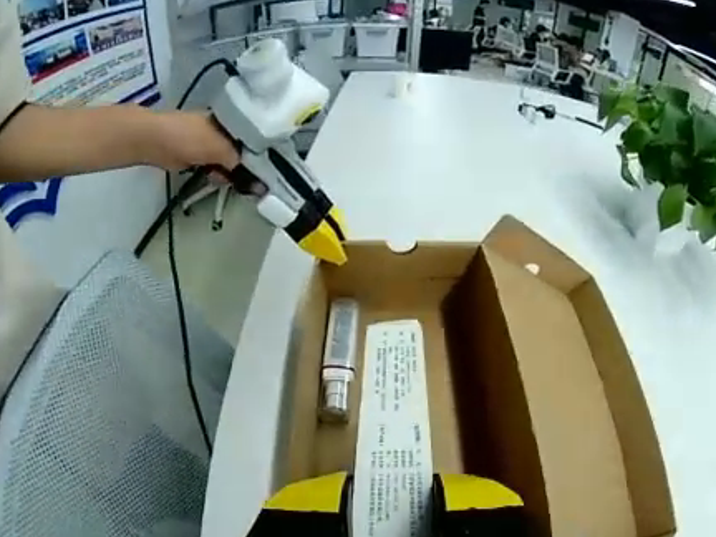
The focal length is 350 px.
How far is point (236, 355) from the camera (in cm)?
33.3
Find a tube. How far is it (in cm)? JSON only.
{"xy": [338, 357], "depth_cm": 30.3}
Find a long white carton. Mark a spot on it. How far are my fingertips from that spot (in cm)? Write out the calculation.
Where the fingertips would meet: at (422, 465), depth ≈ 12.8 cm
Long white carton: at (393, 438), depth ≈ 11.9 cm
Ahead = object depth − fingertip depth = 11.9 − 12.8 = -0.9 cm
Right of the fingertips ≈ -1.1 cm
Down from the fingertips ≈ -1.4 cm
Straight-line distance = √(ahead² + right² + down²) = √((-0.9)² + (-1.1)² + (-1.4)²) = 2.0 cm
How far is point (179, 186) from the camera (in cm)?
184.0
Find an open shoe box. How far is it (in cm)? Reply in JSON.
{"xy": [589, 411], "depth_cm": 27.1}
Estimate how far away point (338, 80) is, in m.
1.048
